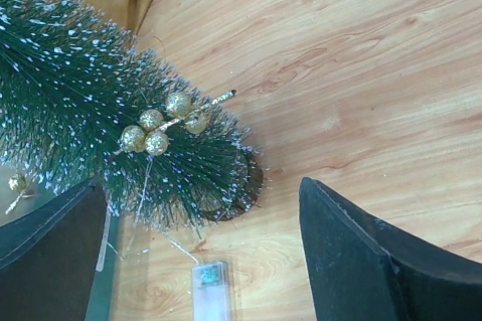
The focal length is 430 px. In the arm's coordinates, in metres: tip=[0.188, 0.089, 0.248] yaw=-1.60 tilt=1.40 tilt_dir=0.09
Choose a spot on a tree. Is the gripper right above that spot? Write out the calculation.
Tree: pixel (8, 58)
Where the gripper would land: (385, 288)
Offset right in the image ≈ -0.067 m
Offset up in the image ≈ 0.064 m
Image right, in the arm's axes = (cos(yaw), sin(yaw)) = (cos(-1.60), sin(-1.60)) = (-0.029, -1.000)
Image up, in the arm's axes = (-sin(yaw), cos(yaw)) = (1.000, -0.029)
Move = offset right × image right + offset up × image up = -0.067 × (-0.029, -1.000) + 0.064 × (1.000, -0.029) = (0.066, 0.065) m
New position = tip + move = (0.188, 0.089) + (0.066, 0.065) = (0.254, 0.154) m
Distance to move = √(0.066² + 0.065²) = 0.093 m
Lined up (within 0.02 m)? 0.093 ≥ 0.02, so no
